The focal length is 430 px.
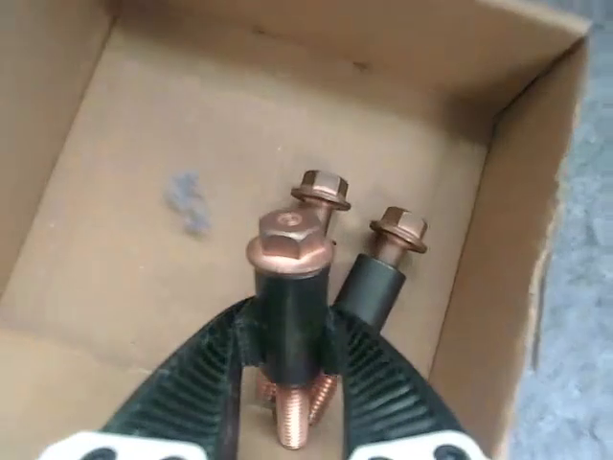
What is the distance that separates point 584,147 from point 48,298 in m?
0.203

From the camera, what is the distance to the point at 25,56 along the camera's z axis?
0.408 feet

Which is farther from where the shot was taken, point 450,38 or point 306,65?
point 306,65

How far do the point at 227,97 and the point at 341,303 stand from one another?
0.283 feet

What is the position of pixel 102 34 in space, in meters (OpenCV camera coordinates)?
(-0.077, -0.070, 0.155)

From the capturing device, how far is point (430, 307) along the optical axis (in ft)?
0.505

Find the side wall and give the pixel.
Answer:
(536, 241)

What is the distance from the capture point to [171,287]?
5.93 inches

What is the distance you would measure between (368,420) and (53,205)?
0.132m

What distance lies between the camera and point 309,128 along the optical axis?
160 millimetres

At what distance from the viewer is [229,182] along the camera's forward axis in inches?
6.15

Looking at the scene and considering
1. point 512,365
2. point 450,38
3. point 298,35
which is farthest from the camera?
point 298,35

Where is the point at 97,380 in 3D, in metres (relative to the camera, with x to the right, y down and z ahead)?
(-0.068, 0.047, 0.134)

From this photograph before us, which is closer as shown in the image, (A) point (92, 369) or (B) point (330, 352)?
(B) point (330, 352)

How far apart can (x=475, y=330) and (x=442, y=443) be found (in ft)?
0.205

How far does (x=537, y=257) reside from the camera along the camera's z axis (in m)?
0.111

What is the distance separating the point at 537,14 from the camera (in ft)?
0.382

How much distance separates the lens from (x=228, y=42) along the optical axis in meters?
0.163
